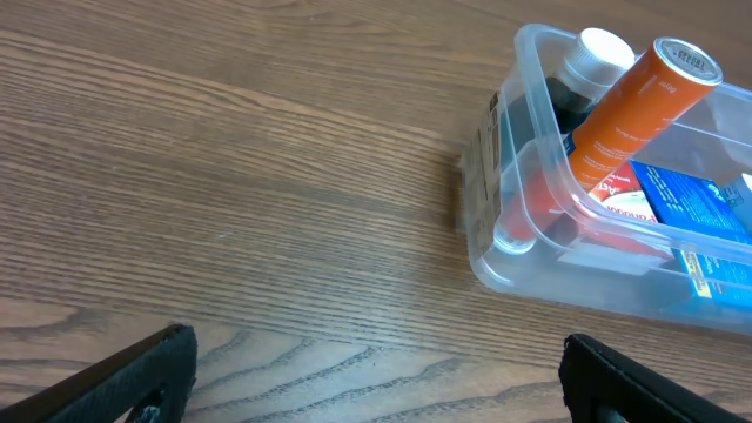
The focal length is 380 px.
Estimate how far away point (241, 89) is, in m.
0.26
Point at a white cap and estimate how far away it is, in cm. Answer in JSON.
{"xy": [599, 59], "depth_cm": 18.0}
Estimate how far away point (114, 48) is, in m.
0.25
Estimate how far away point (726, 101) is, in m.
0.24
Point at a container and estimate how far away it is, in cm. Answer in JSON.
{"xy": [568, 269], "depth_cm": 19.1}
